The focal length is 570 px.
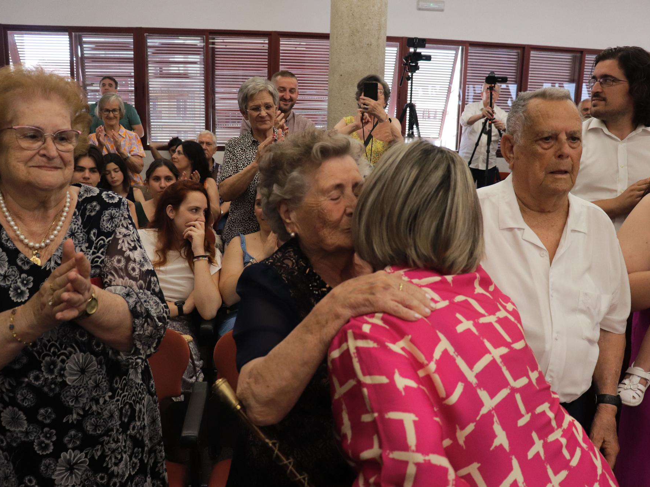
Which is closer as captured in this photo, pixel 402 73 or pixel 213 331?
pixel 213 331

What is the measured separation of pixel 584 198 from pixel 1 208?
8.76ft

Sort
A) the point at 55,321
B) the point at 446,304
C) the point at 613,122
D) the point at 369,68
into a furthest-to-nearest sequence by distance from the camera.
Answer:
the point at 369,68
the point at 613,122
the point at 55,321
the point at 446,304

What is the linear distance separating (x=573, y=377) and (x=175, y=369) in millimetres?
1429

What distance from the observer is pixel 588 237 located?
194 cm

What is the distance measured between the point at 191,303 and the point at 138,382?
1.53 m

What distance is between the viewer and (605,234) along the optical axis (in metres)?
1.95

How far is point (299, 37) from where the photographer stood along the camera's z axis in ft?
29.0

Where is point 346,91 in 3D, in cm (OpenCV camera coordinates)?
(21, -145, 546)

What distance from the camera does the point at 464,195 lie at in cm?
124

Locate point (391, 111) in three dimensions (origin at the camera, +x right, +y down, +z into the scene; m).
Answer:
(1.04, -2.06, 8.95)

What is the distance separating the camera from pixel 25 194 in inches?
63.2

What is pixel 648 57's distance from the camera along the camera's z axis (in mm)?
2836

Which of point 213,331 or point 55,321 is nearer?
point 55,321

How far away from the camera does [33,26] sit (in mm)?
8385

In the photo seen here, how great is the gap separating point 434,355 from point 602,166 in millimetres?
2300

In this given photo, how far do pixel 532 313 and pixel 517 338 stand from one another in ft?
2.24

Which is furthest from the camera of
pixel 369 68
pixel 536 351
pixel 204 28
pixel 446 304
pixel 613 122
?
pixel 204 28

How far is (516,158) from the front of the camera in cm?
201

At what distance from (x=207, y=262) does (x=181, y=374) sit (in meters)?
1.13

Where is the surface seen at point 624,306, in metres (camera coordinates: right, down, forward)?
(1.05, 0.22, 1.99)

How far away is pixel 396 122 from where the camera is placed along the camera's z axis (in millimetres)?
4161
